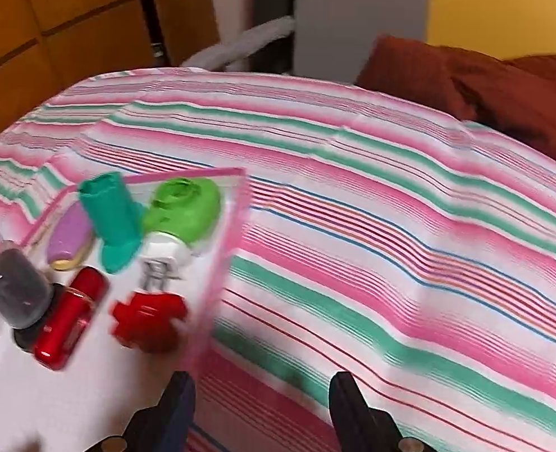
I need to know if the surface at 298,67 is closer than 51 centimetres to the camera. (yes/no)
No.
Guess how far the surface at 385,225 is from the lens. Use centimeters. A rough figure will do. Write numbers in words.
Twenty-four centimetres.
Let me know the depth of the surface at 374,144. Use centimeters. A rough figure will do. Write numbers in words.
Thirty-one centimetres.
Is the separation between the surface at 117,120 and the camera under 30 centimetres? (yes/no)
No.
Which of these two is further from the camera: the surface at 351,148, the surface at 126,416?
The surface at 351,148.
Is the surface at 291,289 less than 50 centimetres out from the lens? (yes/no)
Yes.
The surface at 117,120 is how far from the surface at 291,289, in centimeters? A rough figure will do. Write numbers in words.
Thirty-nine centimetres.
